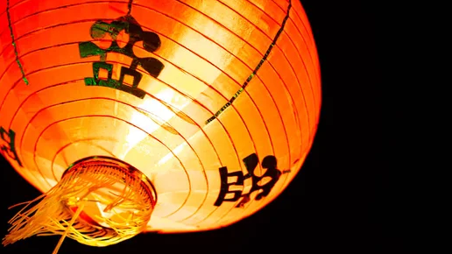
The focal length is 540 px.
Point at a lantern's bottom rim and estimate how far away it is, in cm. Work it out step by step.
Pixel: (109, 199)
Edges: (75, 161), (141, 231)
Size in the image = sqrt((141 - 75)^2 + (231 - 161)^2) = 96 px
True size: about 8.3 cm
Depth = focal length * true size / size in the image = 540 * 8.3 / 96 = 46.7 cm
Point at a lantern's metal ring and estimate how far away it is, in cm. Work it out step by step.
Pixel: (119, 166)
Edges: (80, 158), (155, 189)
Size in the image = sqrt((155 - 80)^2 + (189 - 158)^2) = 81 px
True size: about 6.8 cm
Depth = focal length * true size / size in the image = 540 * 6.8 / 81 = 45.3 cm
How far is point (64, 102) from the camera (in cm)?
41.1
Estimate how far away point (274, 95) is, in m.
0.419
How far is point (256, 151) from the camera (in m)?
0.433
